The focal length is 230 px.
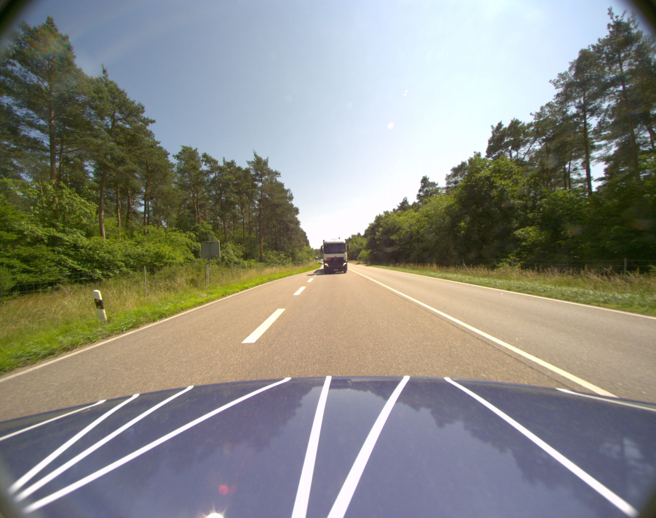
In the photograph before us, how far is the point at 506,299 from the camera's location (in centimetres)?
798

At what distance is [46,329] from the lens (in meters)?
6.21

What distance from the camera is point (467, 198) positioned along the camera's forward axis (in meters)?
26.1

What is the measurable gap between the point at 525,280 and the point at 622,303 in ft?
20.0

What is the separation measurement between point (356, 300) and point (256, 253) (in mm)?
38963

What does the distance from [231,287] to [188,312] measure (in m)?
7.15

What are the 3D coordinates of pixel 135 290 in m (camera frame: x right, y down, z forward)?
(-10.00, 1.48, 11.91)

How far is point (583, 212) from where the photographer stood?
57.4ft

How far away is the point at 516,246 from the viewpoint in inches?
815

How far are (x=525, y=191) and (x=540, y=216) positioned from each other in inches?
111

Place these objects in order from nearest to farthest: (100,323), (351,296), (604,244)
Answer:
(100,323)
(351,296)
(604,244)

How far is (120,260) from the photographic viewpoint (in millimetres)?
18794

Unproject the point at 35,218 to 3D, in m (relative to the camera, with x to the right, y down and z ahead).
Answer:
(-20.54, -3.01, 16.11)

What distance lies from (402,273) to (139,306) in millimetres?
19273

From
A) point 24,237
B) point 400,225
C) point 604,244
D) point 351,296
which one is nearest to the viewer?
point 351,296

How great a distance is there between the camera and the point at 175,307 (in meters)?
8.00

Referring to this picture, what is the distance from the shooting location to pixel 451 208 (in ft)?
91.7

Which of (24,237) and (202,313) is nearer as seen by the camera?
(202,313)

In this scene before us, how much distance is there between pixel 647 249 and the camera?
37.6ft

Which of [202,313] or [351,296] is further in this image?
[351,296]

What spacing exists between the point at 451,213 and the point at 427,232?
421 cm

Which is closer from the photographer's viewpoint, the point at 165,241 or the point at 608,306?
the point at 608,306

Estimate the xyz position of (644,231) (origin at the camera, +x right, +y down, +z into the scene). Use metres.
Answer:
(16.53, -1.56, 12.07)
